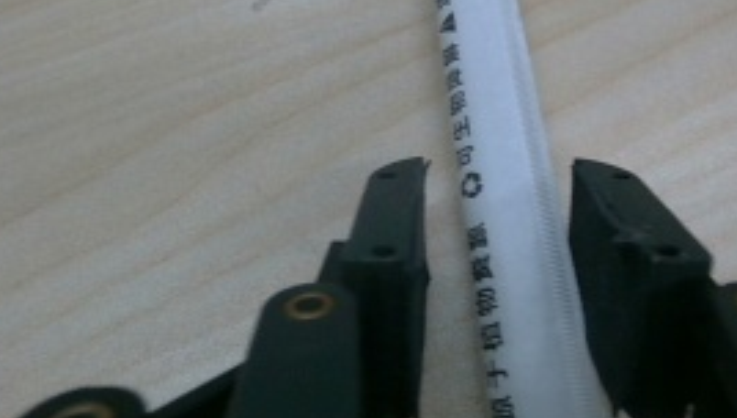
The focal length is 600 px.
Q1. Where along the depth axis is pixel (471, 224), counting from the camera in inches?
A1. ~3.6in.

Q2. Where along the depth axis is pixel (548, 138), counting from the camera in inches?
A2. ~4.7in.

Q3. Where along the depth axis is pixel (551, 235), counting from the camera in inches?
A3. ~3.4in.

Q4. Where along the depth axis is pixel (215, 28), counting from the camera in inches?
A4. ~5.4in.

Q5. Where along the depth axis is pixel (152, 1), counting from the camera in inches?
A5. ~5.6in.

